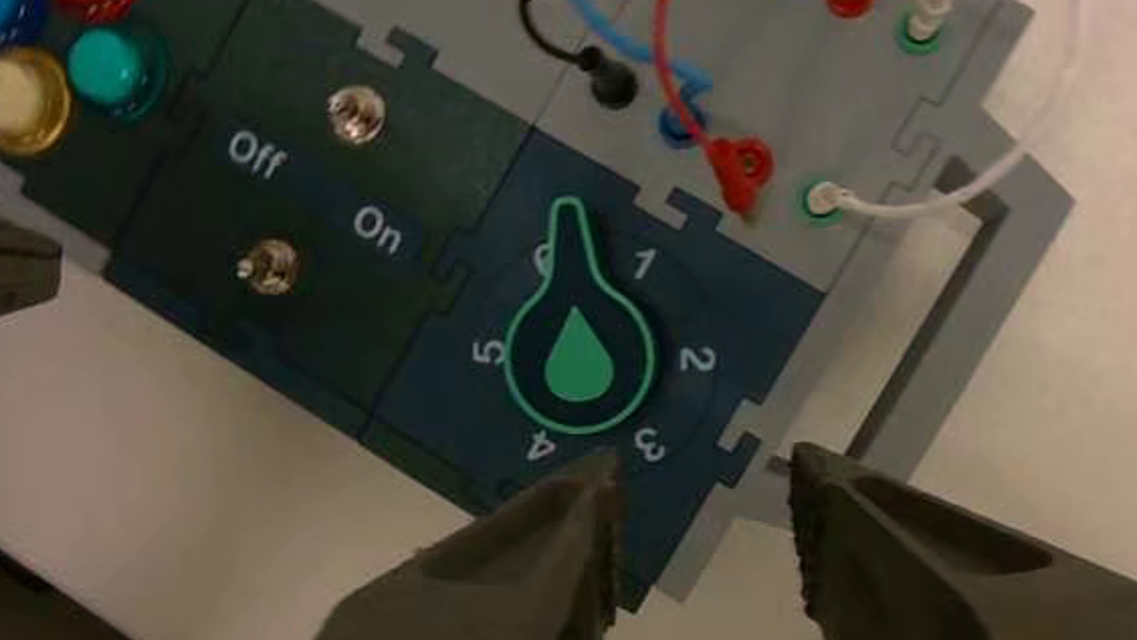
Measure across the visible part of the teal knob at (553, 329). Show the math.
True span ≈ 3.6 cm
Opposite edges: (505, 356), (621, 293)
Span in the image = √((621 - 505)² + (356 - 293)²) = 132 px
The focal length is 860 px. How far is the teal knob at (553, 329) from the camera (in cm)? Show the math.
Depth = focal length × true span / span in the image = 860 × 3.6 / 132 = 23.5 cm
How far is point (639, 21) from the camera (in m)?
0.253
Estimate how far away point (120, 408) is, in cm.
36.4
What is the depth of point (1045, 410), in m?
0.325
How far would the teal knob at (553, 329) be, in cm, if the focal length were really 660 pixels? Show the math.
Depth = focal length × true span / span in the image = 660 × 3.6 / 132 = 18.0 cm
